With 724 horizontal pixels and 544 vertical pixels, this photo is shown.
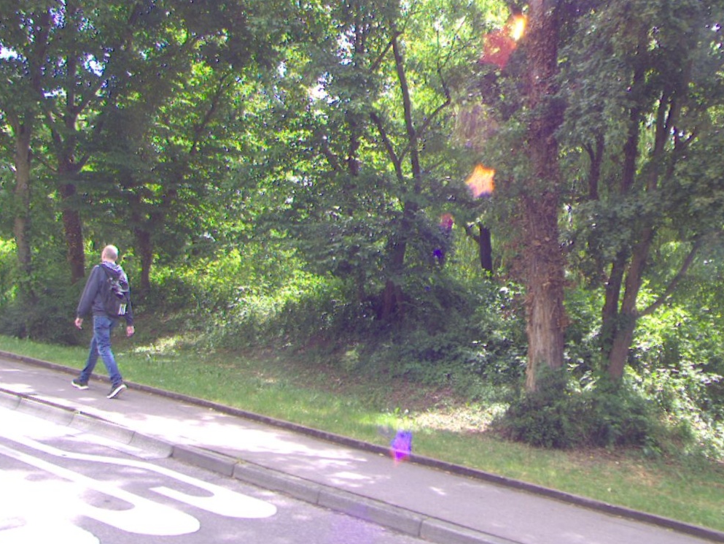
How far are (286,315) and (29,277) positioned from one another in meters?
5.74

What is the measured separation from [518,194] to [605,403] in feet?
9.91

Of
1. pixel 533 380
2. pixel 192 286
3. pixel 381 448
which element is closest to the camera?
pixel 381 448

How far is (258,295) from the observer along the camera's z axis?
67.0ft

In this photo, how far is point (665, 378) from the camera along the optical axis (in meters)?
11.5

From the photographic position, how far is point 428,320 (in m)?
16.2

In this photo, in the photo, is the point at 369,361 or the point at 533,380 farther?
the point at 369,361

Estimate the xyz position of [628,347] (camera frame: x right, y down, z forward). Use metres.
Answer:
(4.04, 1.10, 10.59)

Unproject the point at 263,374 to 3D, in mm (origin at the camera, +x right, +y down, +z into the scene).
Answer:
(-1910, 1945, 14163)

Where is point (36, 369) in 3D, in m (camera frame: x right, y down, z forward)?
(-4.99, 1.45, 11.39)

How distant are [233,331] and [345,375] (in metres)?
4.46

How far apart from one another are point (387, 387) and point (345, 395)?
85 centimetres

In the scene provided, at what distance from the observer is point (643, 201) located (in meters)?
8.60

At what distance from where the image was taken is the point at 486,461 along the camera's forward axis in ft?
25.1

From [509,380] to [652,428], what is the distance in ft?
10.3

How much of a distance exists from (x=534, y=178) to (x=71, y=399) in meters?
6.64

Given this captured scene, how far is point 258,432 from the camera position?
8.36 metres

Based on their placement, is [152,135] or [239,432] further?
[152,135]

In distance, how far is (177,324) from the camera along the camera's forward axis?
18.5 m

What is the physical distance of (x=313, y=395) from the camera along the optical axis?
1236 cm

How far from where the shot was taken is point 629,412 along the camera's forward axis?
396 inches

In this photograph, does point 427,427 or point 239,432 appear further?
point 427,427

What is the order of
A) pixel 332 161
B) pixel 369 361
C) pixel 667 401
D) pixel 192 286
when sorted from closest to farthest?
1. pixel 667 401
2. pixel 369 361
3. pixel 332 161
4. pixel 192 286
